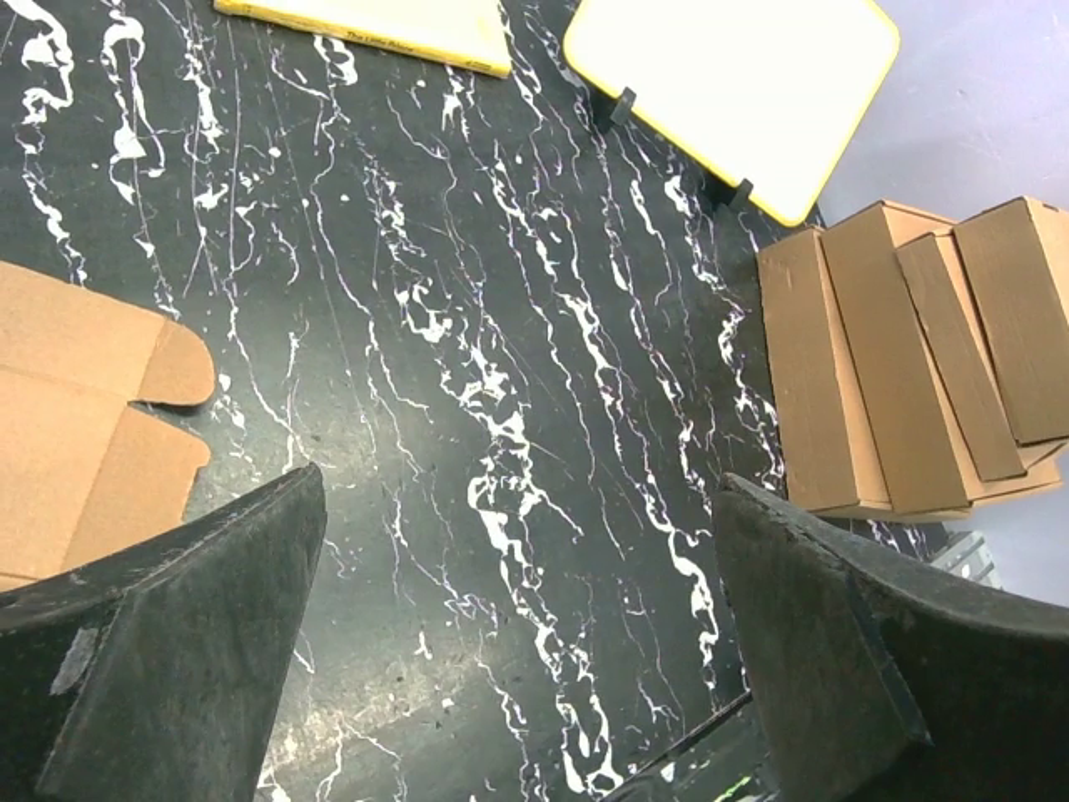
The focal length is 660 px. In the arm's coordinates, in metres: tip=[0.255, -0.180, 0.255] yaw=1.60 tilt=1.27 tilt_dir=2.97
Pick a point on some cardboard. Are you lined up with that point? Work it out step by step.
Cardboard: pixel (97, 475)
Going straight down, the gripper lands at: (269, 570)
Error right in the picture ~ -0.085 m
Error up in the picture ~ 0.039 m
Picture right, in the arm's axes = (cos(yaw), sin(yaw)) = (cos(1.60), sin(1.60)) = (-0.029, 1.000)
Picture up, in the arm's axes = (-sin(yaw), cos(yaw)) = (-1.000, -0.029)
Move = error right * picture right + error up * picture up = -0.085 * (-0.029, 1.000) + 0.039 * (-1.000, -0.029) = (-0.037, -0.086) m
Goal = tip + move = (0.255, -0.180) + (-0.037, -0.086) = (0.218, -0.266) m
Distance to move = sqrt((-0.037)**2 + (-0.086)**2) = 0.094 m
Lined up (within 0.02 m)? 0.094 >= 0.02, so no
